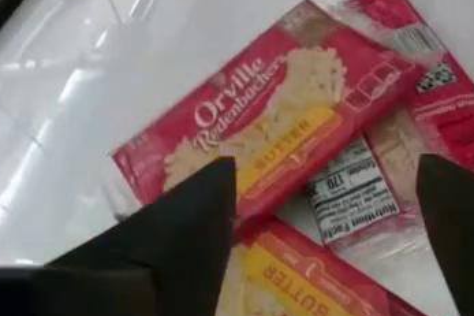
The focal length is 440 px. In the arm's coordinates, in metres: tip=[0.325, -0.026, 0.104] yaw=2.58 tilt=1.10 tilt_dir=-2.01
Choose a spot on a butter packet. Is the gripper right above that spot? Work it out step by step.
Butter packet: at (264, 122)
Going straight down, the gripper lands at: (370, 309)
Offset right in the image ≈ -0.045 m
Offset up in the image ≈ 0.097 m
Image right, in the arm's axes = (cos(yaw), sin(yaw)) = (cos(2.58), sin(2.58)) = (-0.846, 0.533)
Image up, in the arm's axes = (-sin(yaw), cos(yaw)) = (-0.533, -0.846)
Move = offset right * image right + offset up * image up = -0.045 * (-0.846, 0.533) + 0.097 * (-0.533, -0.846) = (-0.014, -0.106) m
Target = tip + move = (0.325, -0.026) + (-0.014, -0.106) = (0.311, -0.132) m
Distance to move = sqrt((-0.014)^2 + (-0.106)^2) = 0.107 m
Lined up (within 0.02 m)? 0.107 >= 0.02, so no
